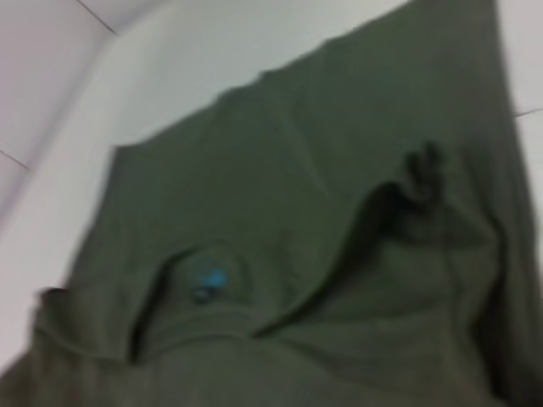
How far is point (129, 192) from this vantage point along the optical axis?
65.4 centimetres

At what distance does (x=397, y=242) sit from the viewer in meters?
0.345

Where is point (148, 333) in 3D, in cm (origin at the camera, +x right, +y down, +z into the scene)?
(-11.4, 11.3, 45.6)

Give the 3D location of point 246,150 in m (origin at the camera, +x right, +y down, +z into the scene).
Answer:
(-0.032, -0.057, 0.538)

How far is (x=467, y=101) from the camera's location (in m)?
0.380

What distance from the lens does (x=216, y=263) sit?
1.492ft

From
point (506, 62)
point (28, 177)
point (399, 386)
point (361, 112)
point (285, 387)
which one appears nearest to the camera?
point (399, 386)

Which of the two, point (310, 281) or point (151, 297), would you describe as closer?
point (310, 281)

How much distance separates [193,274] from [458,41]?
0.989ft

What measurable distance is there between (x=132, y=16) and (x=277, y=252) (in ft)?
2.837

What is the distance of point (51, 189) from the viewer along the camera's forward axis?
0.851m

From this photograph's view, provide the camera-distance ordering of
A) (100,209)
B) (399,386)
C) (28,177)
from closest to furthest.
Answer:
(399,386) < (100,209) < (28,177)

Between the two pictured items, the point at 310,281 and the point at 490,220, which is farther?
the point at 310,281

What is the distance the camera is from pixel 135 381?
0.429 m

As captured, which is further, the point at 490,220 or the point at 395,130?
the point at 395,130

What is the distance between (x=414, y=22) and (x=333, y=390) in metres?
0.340

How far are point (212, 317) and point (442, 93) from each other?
0.254 meters

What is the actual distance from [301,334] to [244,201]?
16.9cm

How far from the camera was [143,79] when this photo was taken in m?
0.892

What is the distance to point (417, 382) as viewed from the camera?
0.283 metres

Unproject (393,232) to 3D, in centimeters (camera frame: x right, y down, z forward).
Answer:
(7.9, 1.9, 35.1)

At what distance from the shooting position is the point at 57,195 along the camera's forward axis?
0.816 metres

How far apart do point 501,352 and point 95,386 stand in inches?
13.63
